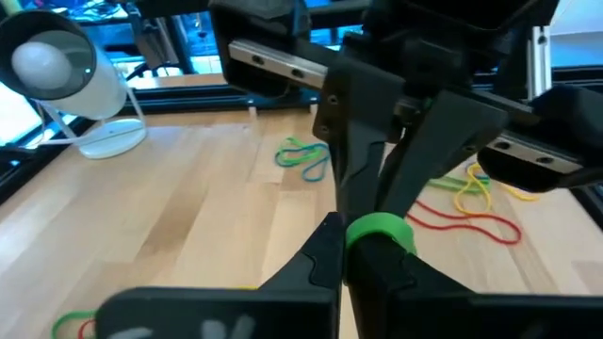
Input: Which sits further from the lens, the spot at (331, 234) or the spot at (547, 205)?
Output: The spot at (547, 205), it's more distant.
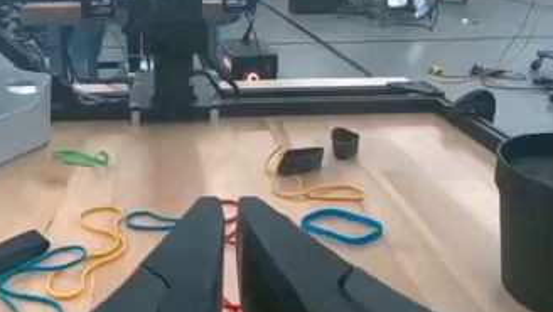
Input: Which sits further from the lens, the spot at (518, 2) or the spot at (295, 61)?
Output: The spot at (518, 2), it's more distant.
